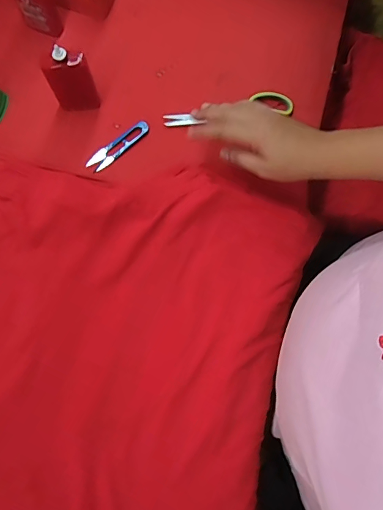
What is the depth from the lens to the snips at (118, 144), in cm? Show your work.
Edge pixels: (87, 168), (145, 121)
Physical span parallel to the image plane ≈ 10.8 cm
Span in the image = √((145 - 87)² + (168 - 121)²) = 75 px
Focal length ≈ 400 px
Distance = focal length · physical span / span in the image = 400 · 10.8 / 75 = 57.6 cm
